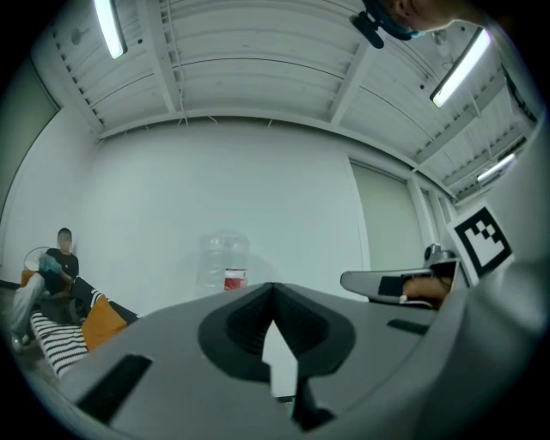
Q: What distance is pixel (295, 176) from the camera at (mm)?
A: 1110 mm
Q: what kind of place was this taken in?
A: it's an indoor room with white walls and a high, beamed ceiling.
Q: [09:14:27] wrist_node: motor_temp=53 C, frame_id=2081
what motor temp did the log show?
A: 53 c
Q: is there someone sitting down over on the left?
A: yes, a person in a dark top is sitting on the left.
Q: Say how far pixel (182, 258) is from the bottle at (224, 257). Give it in mm.
A: 452 mm
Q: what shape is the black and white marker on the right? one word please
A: square
